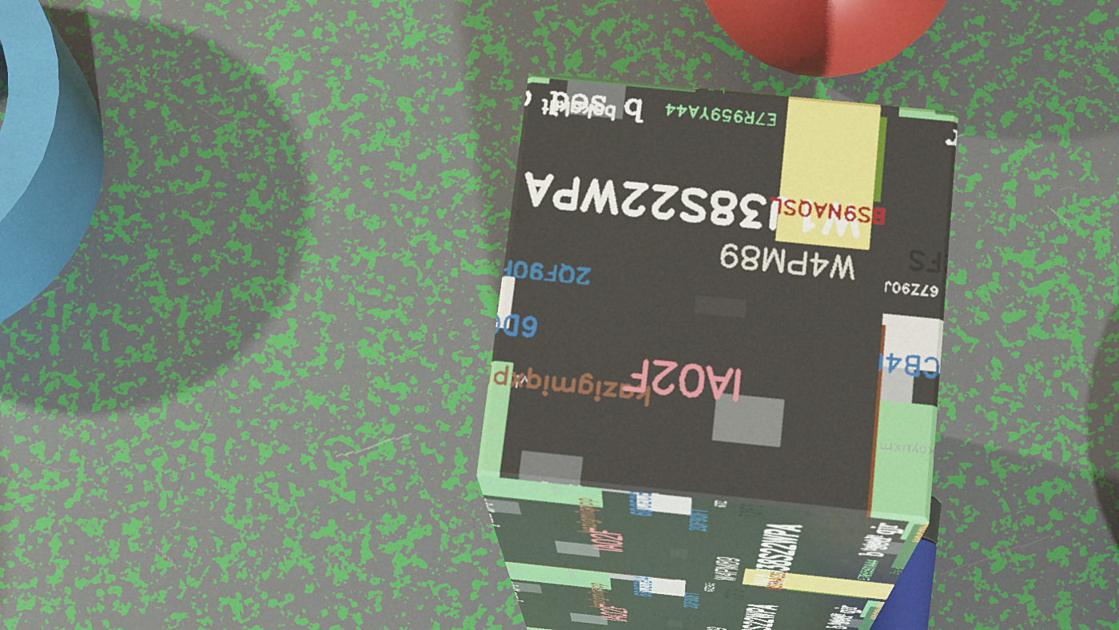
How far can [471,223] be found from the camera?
1.951ft

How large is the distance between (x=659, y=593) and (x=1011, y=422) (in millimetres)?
156

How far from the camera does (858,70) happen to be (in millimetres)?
578

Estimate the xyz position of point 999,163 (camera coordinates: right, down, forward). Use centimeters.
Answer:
(11.4, -3.9, 59.4)

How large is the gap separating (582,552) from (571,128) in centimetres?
8.3

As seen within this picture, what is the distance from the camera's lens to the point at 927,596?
54.9 centimetres

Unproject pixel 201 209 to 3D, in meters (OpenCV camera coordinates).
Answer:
(-0.093, -0.027, 0.599)

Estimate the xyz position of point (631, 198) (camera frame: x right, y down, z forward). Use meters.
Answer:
(0.012, -0.019, 0.380)

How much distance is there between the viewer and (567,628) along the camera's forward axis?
50.7 centimetres

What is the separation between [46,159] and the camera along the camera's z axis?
556 mm

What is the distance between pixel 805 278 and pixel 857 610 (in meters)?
0.096

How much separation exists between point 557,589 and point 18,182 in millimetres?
180

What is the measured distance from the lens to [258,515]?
0.574 metres

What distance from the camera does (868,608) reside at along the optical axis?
0.442m

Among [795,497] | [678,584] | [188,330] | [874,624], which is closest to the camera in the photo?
[795,497]

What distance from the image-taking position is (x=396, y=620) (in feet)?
1.854

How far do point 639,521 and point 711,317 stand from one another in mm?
39

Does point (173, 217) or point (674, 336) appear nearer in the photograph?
point (674, 336)

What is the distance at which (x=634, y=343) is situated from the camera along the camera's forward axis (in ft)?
1.223

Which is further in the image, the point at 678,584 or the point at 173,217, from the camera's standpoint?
the point at 173,217

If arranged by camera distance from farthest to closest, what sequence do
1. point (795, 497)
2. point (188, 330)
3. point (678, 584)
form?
point (188, 330), point (678, 584), point (795, 497)

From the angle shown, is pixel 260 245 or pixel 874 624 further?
pixel 260 245
